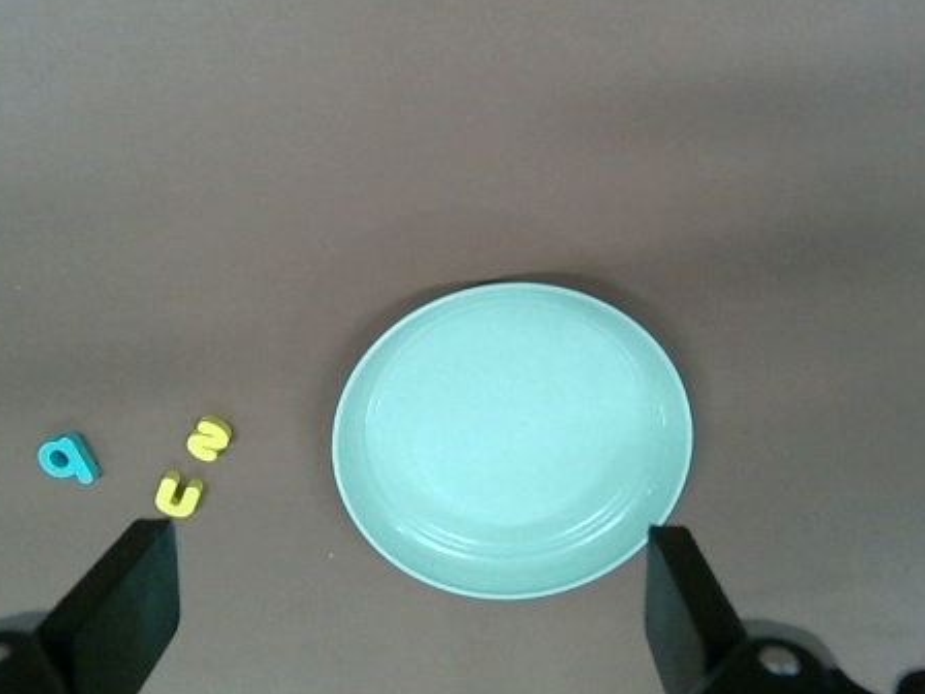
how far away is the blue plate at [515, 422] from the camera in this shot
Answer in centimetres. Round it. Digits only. 46
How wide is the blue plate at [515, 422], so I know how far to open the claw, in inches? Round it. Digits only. 8
